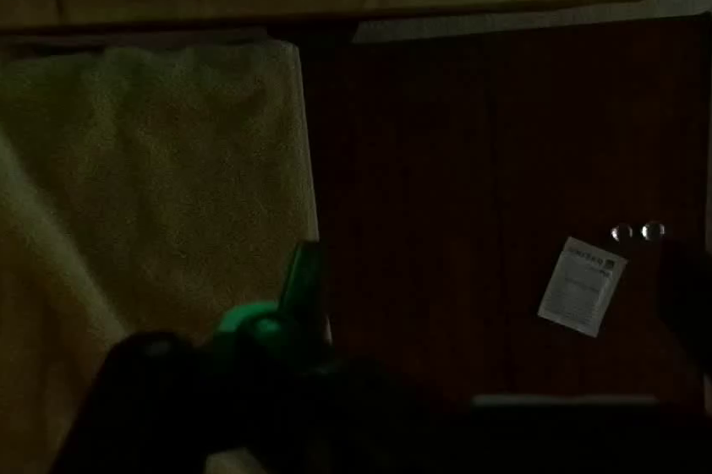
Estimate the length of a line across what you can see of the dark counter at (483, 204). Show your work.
Physical span ≈ 35.2 cm
Edges: (316, 200), (703, 211)
Apparent span = √((703 - 316)² + (211 - 200)²) = 387 px
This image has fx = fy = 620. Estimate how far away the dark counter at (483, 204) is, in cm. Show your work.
Distance = focal length × physical span / apparent span = 620 × 35.2 / 387 = 56.4 cm
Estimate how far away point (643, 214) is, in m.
0.561
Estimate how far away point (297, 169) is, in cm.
50.2
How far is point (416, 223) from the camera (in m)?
0.536
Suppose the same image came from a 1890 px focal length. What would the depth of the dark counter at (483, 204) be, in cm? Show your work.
Distance = focal length × physical span / apparent span = 1890 × 35.2 / 387 = 171.9 cm
